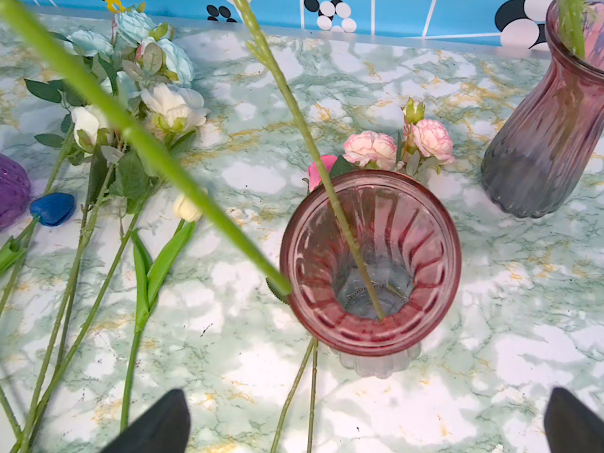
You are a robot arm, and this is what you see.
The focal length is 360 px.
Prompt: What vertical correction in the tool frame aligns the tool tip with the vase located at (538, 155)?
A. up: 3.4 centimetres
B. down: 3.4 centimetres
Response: B.

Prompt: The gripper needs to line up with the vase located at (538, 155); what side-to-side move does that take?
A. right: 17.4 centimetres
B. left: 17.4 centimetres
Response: A.

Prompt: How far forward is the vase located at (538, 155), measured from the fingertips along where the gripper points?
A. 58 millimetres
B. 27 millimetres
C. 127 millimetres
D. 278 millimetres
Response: D.

